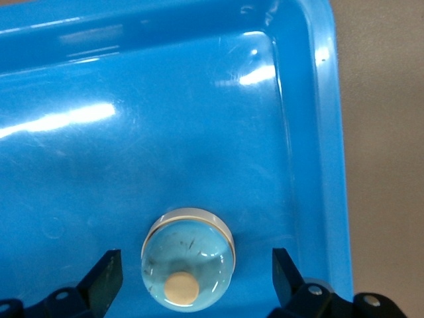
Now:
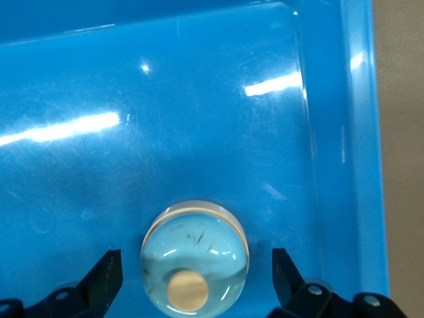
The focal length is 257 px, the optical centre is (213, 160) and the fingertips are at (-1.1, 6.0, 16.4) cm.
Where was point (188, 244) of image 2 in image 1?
[181, 249]
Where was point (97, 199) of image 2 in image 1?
[100, 208]
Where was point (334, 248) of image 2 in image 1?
[309, 245]
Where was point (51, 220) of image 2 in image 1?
[60, 227]
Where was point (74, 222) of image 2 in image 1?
[81, 228]
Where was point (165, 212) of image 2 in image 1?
[162, 219]
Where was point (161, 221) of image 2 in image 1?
[158, 228]
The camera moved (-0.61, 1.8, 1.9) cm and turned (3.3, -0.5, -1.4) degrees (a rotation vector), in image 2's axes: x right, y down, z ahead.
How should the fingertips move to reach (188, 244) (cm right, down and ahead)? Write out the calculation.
In image 1: (181, 249)
Lens distortion: small
Corrected for the turn = (181, 249) rotated by (-3.3, 0.5, 1.4) degrees = (180, 265)
Disparity in y = 265 - 244 = 21 px
Pixels from centre = 265 - 160 = 105 px
Depth = (focal length * move down - pixels from centre * move ahead) / disparity = (257 * 1.8 - 105 * 1.9) / 21 = (462.6 - 199.5) / 21 = 263.1 / 21 = 12.5 cm
Right of the camera = (x - centre x) * depth / focal length = (188 - 213) * 12.5 / 257 = -1.2 cm
Down from the camera = (y - centre y) * depth / focal length = (244 - 160) * 12.5 / 257 = 4.1 cm
Offset = (right, down, depth) - fingertips = (-1.2, 4.1, 12.5) - (-1.1, 6.0, 16.4) = (-0.1, -1.9, -3.9) cm
Is that point where the fingertips would close? no
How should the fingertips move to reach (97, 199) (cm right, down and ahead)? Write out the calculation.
In image 1: (100, 208)
Lens distortion: small
Corrected for the turn = (100, 208) rotated by (-3.3, 0.5, 1.4) degrees = (100, 220)
Disparity in y = 220 - 199 = 21 px
Pixels from centre = 220 - 160 = 60 px
Depth = (focal length * move down - pixels from centre * move ahead) / disparity = (257 * 1.8 - 60 * 1.9) / 21 = (462.6 - 114) / 21 = 348.6 / 21 = 16.6 cm
Right of the camera = (x - centre x) * depth / focal length = (97 - 213) * 16.6 / 257 = -7.5 cm
Down from the camera = (y - centre y) * depth / focal length = (199 - 160) * 16.6 / 257 = 2.5 cm
Offset = (right, down, depth) - fingertips = (-7.5, 2.5, 16.6) - (-1.1, 6.0, 16.4) = (-6.4, -3.5, 0.2) cm
Is that point where the fingertips would close? no
